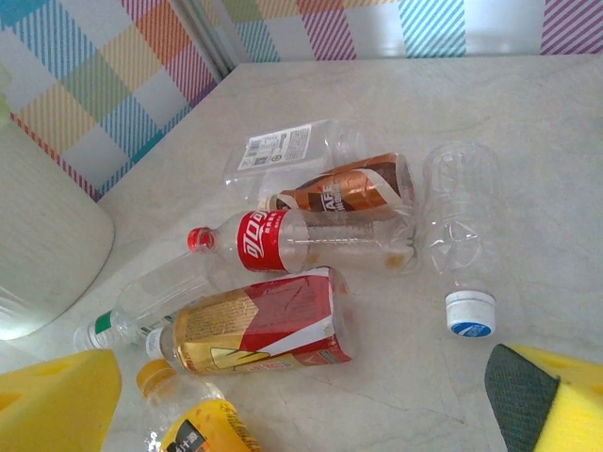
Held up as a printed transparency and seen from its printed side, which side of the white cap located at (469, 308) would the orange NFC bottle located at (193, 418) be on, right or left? left
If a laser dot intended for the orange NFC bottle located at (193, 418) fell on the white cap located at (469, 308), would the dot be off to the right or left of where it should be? right
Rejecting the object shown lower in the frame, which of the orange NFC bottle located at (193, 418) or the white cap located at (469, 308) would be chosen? the white cap
